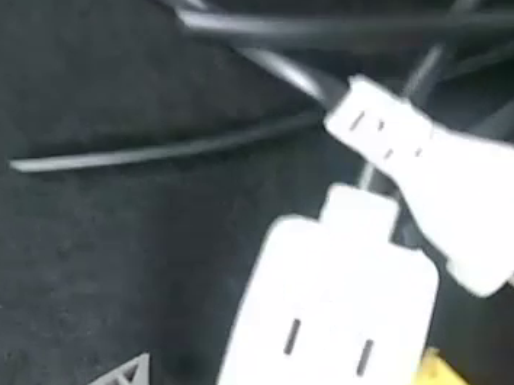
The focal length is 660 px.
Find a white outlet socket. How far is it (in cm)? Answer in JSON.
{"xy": [323, 368], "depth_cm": 10.3}
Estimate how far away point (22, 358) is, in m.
0.131
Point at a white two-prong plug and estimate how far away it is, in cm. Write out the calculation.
Position in the image: (468, 198)
Opposite edges: (445, 254), (493, 141)
Apparent size = sqrt((493 - 445)^2 + (254 - 141)^2) = 123 px
Physical size ≈ 1.9 cm
Depth = focal length * physical size / apparent size = 660 * 1.9 / 123 = 10.2 cm
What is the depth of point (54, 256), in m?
0.127
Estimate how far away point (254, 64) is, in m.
0.116
